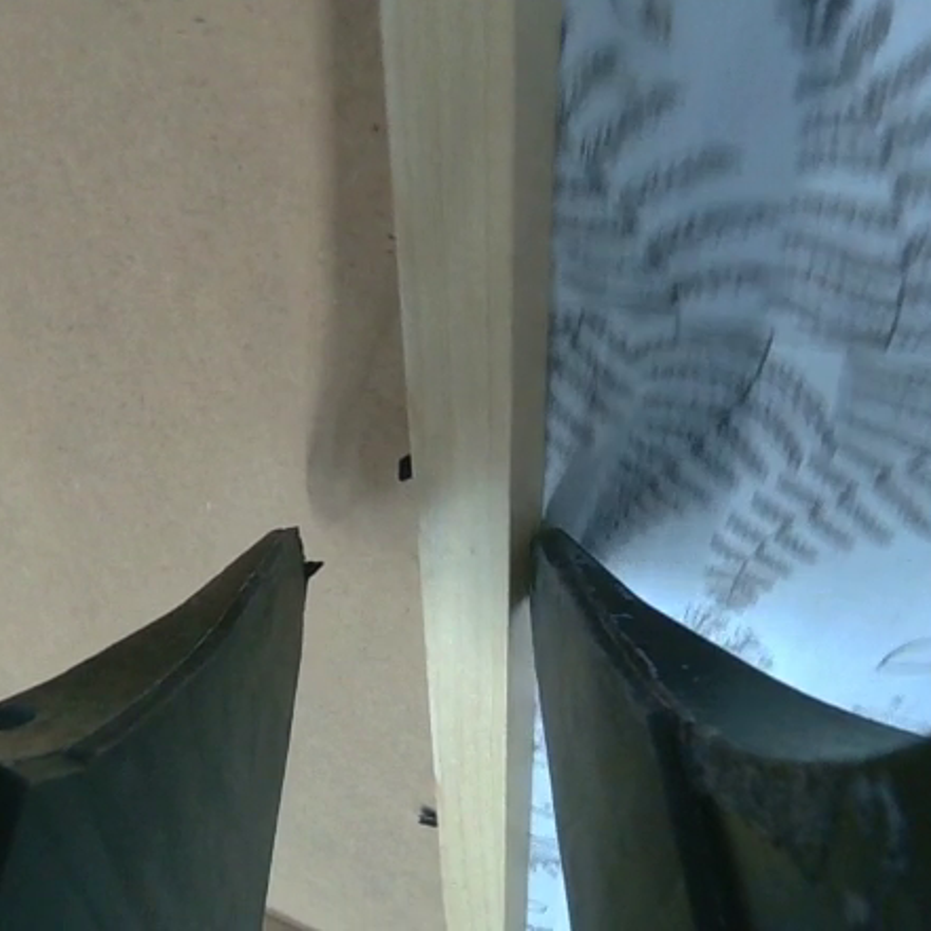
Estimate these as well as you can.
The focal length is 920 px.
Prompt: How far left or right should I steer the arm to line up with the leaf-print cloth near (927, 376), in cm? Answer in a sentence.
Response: Taken left-right from the claw, the leaf-print cloth near (927, 376) is located 6.2 cm to the right.

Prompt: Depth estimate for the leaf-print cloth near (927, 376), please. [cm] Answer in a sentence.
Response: The scene depth at the leaf-print cloth near (927, 376) is 10.8 cm.

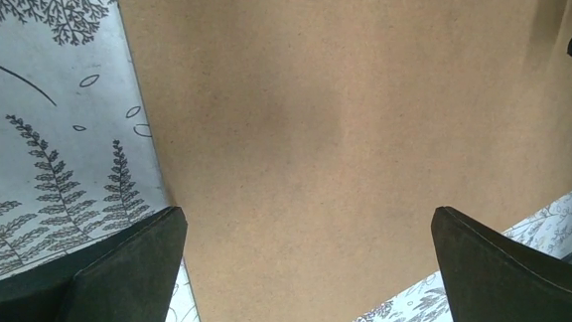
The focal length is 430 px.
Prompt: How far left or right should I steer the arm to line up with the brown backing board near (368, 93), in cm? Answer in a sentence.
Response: Taken left-right from the claw, the brown backing board near (368, 93) is located 2.4 cm to the right.

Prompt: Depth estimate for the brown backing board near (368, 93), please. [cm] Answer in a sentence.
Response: The scene depth at the brown backing board near (368, 93) is 18.2 cm.

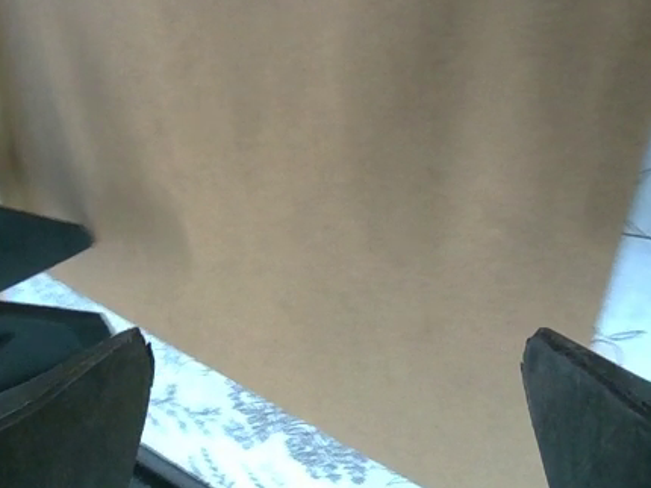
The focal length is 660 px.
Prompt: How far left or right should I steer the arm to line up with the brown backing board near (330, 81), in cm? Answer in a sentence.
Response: Taken left-right from the claw, the brown backing board near (330, 81) is located 0.2 cm to the left.

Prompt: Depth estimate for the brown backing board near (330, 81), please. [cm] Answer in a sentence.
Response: The scene depth at the brown backing board near (330, 81) is 20.7 cm.

